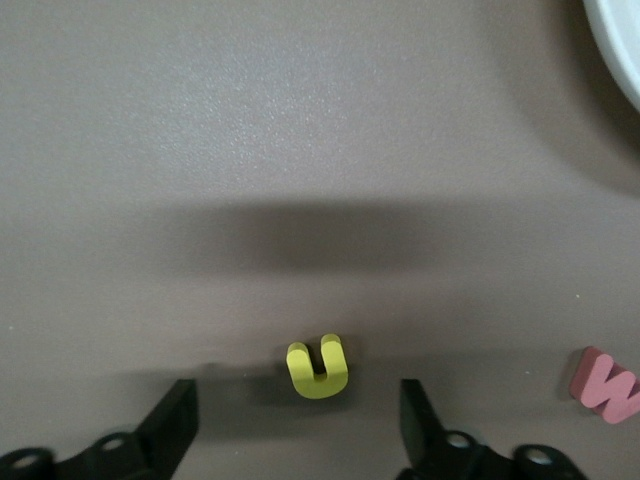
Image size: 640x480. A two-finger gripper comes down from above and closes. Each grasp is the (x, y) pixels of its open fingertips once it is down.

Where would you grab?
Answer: [[266, 378], [371, 353]]

